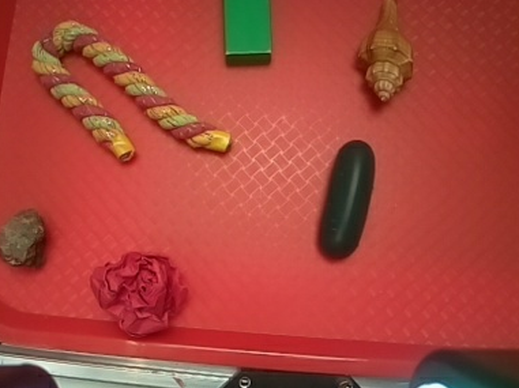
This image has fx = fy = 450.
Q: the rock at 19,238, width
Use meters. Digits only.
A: 0.029
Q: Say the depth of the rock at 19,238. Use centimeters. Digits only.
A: 27.0
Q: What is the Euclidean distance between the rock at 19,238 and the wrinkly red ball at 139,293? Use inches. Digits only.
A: 3.2
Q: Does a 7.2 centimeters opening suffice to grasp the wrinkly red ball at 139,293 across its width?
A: Yes
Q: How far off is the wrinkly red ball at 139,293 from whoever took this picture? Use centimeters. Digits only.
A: 25.8
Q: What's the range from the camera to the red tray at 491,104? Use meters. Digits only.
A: 0.297
